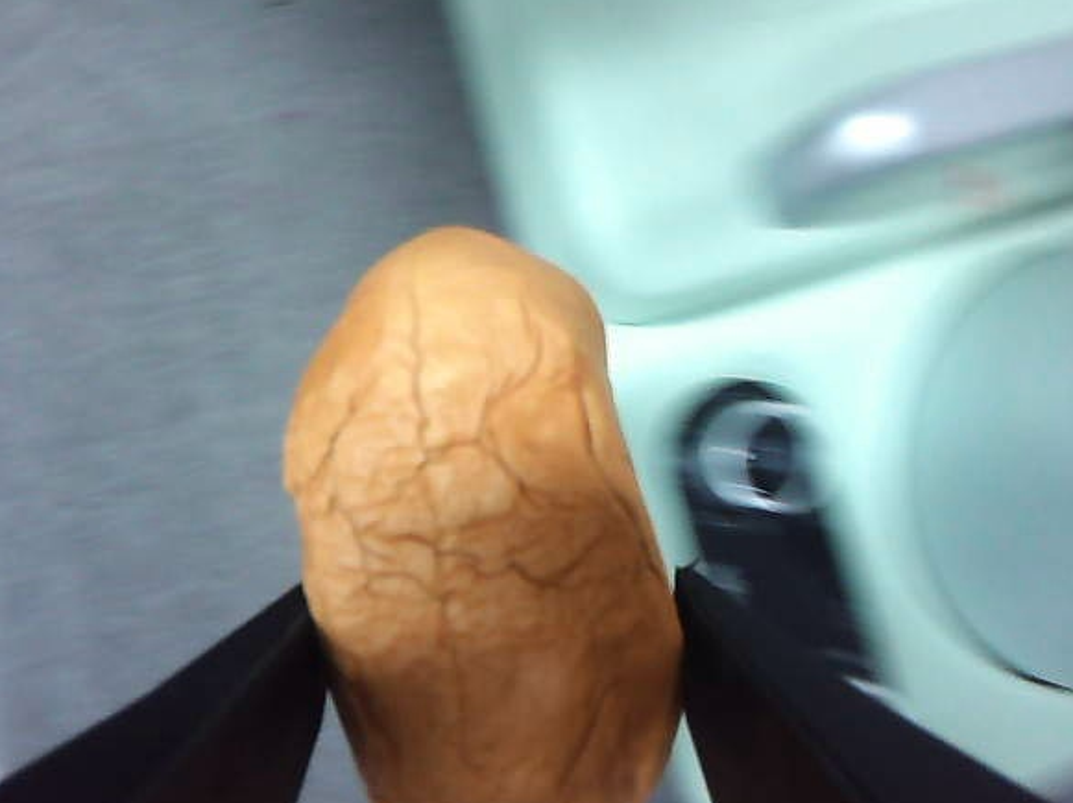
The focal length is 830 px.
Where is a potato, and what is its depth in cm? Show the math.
Pixel: (488, 587)
Opposite edges: (305, 591), (641, 505)
Span in the image = √((641 − 305)² + (591 − 505)²) = 347 px
Actual span ≈ 4.1 cm
Depth = focal length × actual span ÷ span in the image = 830 × 4.1 ÷ 347 = 9.8 cm
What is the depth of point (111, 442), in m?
0.28
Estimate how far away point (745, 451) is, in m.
0.24
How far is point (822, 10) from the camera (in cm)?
23.8
